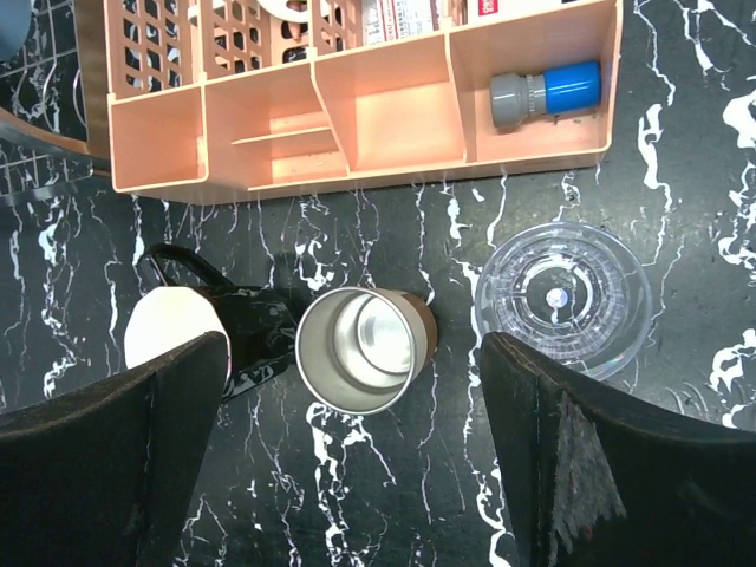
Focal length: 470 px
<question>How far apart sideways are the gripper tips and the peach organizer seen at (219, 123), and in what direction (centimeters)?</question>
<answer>9.5 cm to the left.</answer>
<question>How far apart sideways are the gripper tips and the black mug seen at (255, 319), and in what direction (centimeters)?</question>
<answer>7.3 cm to the left.</answer>
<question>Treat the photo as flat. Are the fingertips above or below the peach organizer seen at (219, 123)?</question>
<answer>Below.</answer>
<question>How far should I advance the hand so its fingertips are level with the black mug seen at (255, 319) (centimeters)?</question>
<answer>10.1 cm.</answer>
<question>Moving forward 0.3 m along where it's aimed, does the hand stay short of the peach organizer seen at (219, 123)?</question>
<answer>No.</answer>
